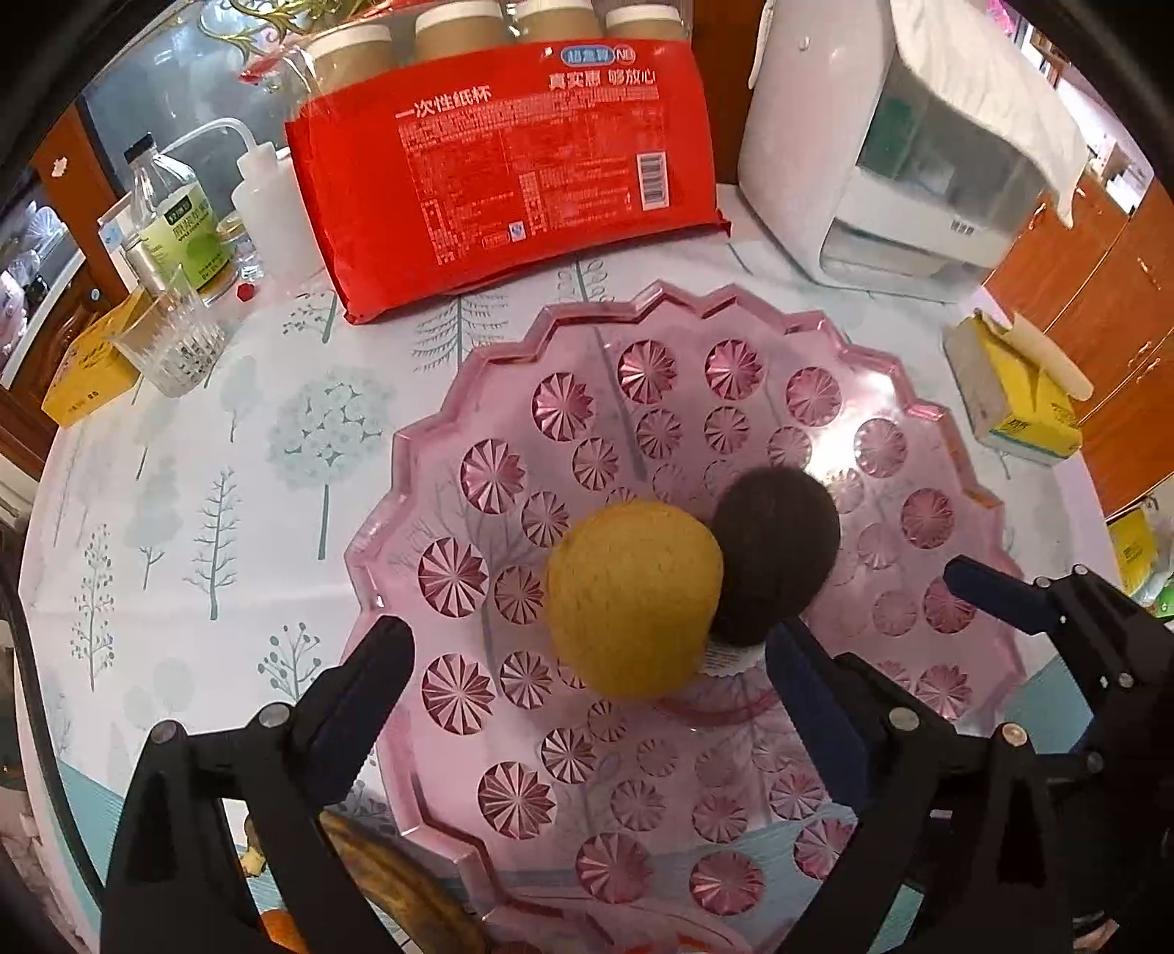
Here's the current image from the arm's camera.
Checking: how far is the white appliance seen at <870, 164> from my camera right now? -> 18.4cm
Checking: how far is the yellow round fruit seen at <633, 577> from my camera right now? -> 13.1cm
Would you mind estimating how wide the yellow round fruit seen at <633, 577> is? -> 5.4cm
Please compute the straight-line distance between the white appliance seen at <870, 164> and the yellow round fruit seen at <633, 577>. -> 29.7cm
